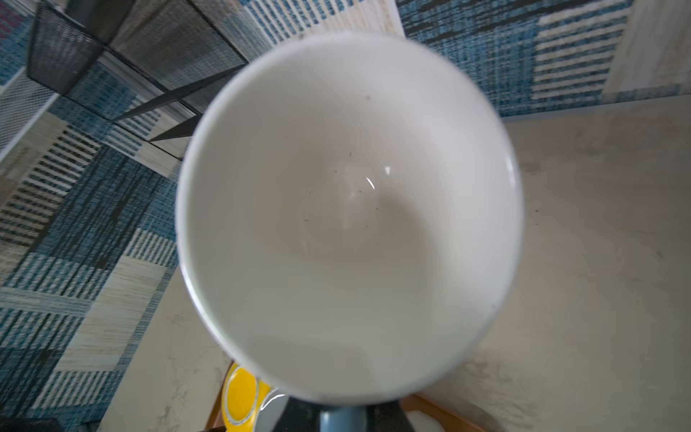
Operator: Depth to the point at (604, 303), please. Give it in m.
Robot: about 0.221 meters
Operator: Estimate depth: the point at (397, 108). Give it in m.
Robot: about 0.067 meters
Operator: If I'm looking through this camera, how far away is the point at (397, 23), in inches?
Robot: about 12.2 inches
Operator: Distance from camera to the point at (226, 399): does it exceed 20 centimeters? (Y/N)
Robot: Y
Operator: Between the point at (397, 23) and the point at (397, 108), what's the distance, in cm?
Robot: about 32.1 centimeters
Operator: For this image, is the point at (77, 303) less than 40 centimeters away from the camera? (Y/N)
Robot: N
